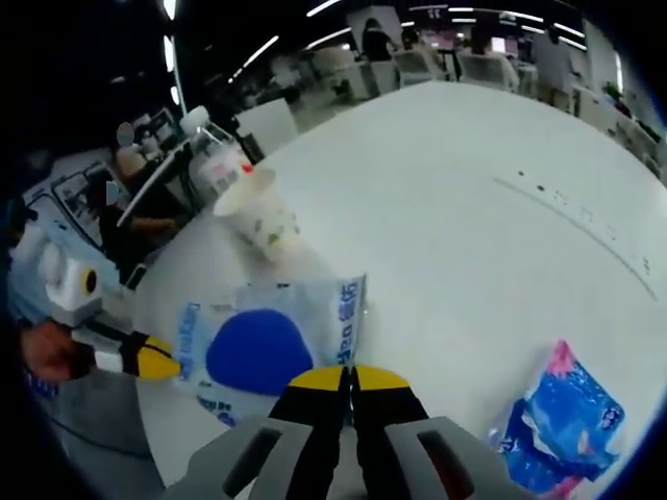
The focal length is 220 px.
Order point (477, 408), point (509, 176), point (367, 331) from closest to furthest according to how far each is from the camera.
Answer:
point (477, 408), point (367, 331), point (509, 176)

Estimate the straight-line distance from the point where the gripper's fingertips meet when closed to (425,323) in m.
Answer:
0.05

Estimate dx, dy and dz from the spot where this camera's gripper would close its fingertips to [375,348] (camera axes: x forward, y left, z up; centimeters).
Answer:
(2.1, -1.2, -0.7)

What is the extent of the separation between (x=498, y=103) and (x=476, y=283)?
556mm

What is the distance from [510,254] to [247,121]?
1.91 metres

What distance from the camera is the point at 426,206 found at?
21.3cm

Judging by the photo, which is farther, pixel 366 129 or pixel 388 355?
pixel 366 129

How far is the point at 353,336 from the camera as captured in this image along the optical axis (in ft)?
0.47

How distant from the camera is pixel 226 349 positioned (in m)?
0.17

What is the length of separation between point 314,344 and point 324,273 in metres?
0.07

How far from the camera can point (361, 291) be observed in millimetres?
161

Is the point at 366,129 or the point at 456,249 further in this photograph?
the point at 366,129

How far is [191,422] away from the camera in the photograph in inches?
5.56

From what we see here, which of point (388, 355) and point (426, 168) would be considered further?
point (426, 168)

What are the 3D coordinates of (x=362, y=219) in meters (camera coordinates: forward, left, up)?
(0.231, -0.020, 0.044)

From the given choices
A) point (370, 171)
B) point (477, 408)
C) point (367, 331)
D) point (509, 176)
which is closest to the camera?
point (477, 408)

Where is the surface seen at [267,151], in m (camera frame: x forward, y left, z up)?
(1.563, 0.611, 0.882)

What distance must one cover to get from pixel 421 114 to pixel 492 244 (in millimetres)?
372

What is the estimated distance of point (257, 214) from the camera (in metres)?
0.17

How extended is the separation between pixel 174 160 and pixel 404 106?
0.53 meters

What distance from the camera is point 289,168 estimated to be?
37.5 centimetres

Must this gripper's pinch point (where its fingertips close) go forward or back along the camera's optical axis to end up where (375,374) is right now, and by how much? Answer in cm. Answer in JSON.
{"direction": "back", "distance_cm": 3.3}

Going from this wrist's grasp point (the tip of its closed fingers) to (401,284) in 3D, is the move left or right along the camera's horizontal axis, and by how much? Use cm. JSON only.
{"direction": "right", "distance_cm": 3.6}

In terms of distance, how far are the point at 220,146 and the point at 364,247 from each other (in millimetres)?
188

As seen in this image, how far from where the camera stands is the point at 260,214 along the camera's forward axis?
17.6 cm

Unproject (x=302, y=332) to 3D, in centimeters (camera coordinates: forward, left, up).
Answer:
(16.1, 3.1, -5.5)

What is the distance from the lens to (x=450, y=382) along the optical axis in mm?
116
